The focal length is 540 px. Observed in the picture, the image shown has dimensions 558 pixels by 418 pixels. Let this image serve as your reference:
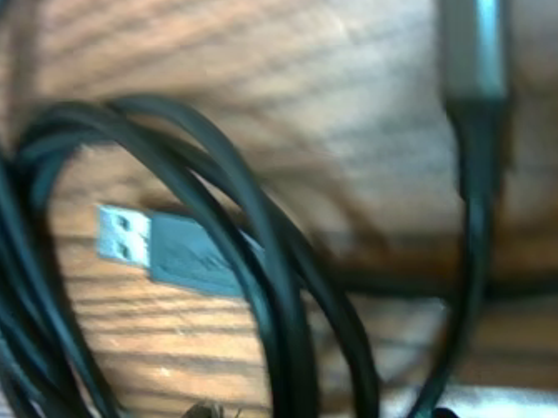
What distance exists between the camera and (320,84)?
10.2 cm

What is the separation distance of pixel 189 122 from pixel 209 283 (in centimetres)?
3.2

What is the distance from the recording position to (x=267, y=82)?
0.107 meters

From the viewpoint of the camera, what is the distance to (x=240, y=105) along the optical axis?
0.111 metres

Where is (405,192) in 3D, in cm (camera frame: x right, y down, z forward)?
(2.4, -0.3, 9.9)

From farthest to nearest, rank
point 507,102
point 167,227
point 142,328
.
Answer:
point 142,328 → point 167,227 → point 507,102

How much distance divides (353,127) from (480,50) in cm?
2.6

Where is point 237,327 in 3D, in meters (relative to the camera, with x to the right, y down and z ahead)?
(-0.009, 0.027, 0.124)

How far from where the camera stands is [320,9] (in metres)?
0.099

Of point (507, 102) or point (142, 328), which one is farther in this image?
point (142, 328)

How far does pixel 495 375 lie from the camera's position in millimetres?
99

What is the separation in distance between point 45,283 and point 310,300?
69 mm

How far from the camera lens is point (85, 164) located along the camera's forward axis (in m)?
0.132

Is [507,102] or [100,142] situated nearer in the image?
[507,102]

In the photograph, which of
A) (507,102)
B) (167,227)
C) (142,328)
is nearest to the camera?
(507,102)

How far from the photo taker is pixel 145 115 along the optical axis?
0.387 feet

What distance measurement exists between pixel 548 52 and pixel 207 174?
6.2cm

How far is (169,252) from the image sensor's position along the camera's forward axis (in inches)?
4.35

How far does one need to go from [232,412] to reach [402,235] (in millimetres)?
63

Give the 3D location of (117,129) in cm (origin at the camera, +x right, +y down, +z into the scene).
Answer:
(-3.1, -1.5, 11.0)

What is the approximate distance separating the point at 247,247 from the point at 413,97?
40 mm

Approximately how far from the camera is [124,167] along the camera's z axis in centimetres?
12.8

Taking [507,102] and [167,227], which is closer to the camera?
[507,102]
